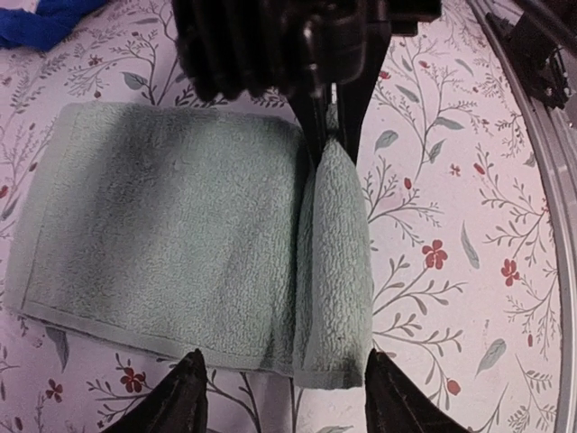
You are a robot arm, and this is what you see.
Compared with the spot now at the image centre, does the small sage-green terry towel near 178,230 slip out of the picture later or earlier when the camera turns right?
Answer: Earlier.
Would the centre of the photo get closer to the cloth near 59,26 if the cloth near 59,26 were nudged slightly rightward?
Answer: Yes.
